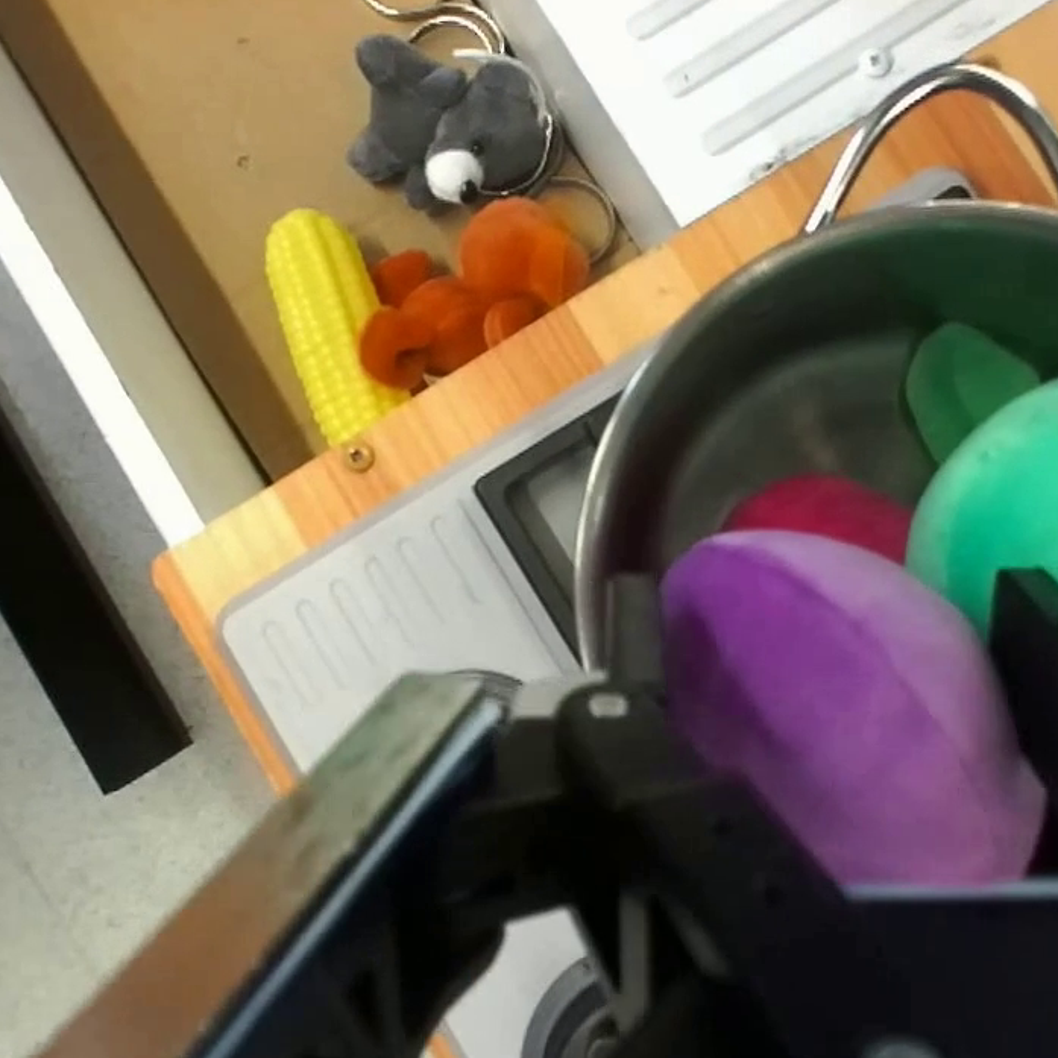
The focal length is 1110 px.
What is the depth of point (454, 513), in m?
0.276
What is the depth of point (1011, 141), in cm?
28.5
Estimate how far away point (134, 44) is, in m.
0.395
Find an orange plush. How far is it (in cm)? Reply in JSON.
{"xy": [456, 314], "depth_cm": 34.1}
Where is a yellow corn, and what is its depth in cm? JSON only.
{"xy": [313, 261], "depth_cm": 35.8}
